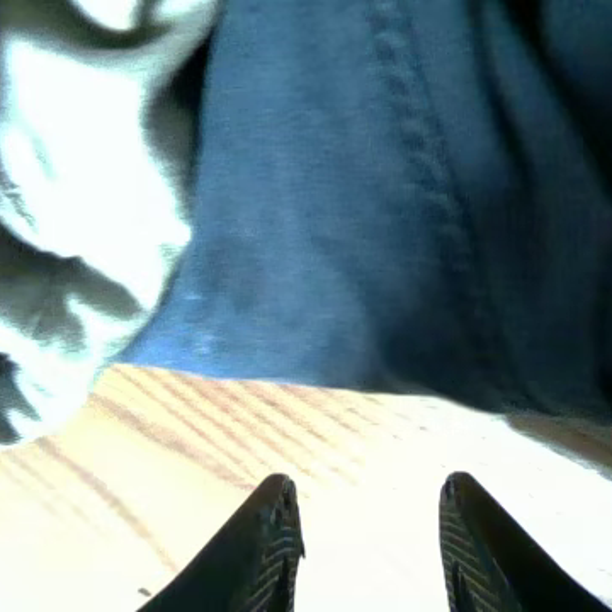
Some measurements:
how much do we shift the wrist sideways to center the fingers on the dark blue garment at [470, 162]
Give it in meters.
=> It's 0.012 m to the right.
